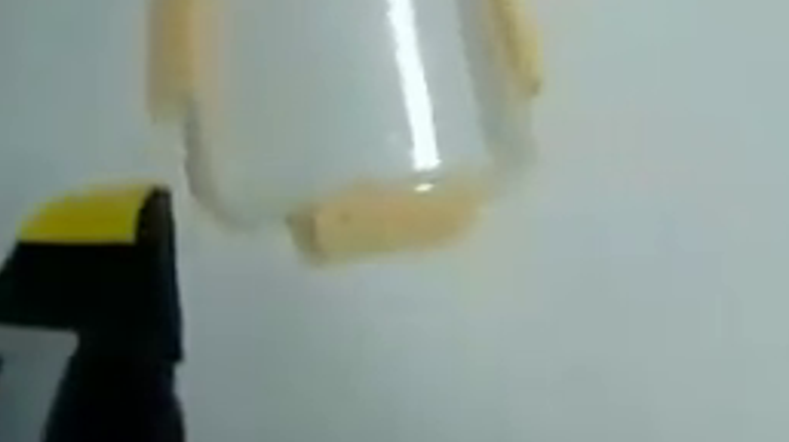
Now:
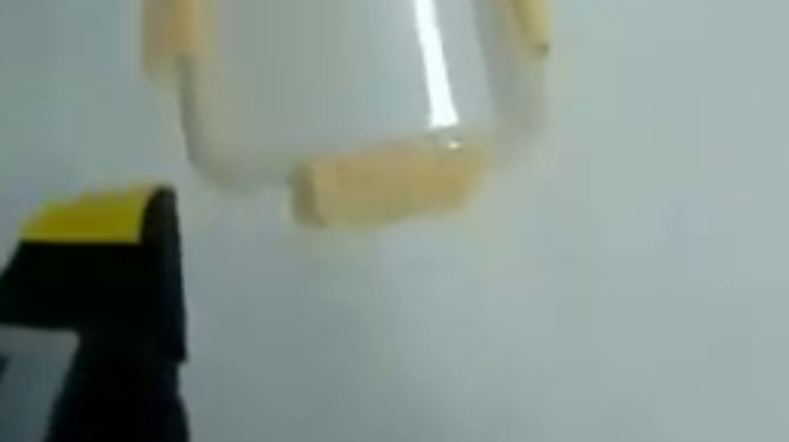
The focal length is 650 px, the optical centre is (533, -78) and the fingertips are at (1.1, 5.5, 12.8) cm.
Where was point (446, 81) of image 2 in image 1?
[433, 118]
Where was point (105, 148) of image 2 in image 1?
[103, 164]
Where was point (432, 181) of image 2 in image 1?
[428, 217]
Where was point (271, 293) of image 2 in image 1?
[273, 324]
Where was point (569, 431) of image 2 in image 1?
out of view
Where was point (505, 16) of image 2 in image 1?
[496, 56]
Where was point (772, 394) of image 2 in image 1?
[760, 411]
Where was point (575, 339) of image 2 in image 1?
[568, 362]
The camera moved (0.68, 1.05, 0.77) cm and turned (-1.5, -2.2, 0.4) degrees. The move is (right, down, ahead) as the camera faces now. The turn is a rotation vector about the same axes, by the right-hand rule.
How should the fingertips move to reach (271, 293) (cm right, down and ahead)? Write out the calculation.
Same point in image 1: (273, 324)
Lens distortion: too large to triangulate
Depth by eye ≈ 17.8 cm
Right of the camera ≈ -8.7 cm
Down from the camera ≈ 12.4 cm
Offset = (right, down, depth) - fingertips = (-8.7, 12.4, 17.8) - (1.1, 5.5, 12.8) = (-9.8, 6.9, 5.0) cm
Is that point where the fingertips would close? no
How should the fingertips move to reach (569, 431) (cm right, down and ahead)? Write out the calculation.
Same point in image 1: out of view, so can't triangulate
Depth by eye ≈ 19.0 cm
Right of the camera ≈ 1.4 cm
Down from the camera ≈ 19.3 cm
Offset = (right, down, depth) - fingertips = (1.4, 19.3, 19.0) - (1.1, 5.5, 12.8) = (0.3, 13.8, 6.2) cm
Is that point where the fingertips would close? no
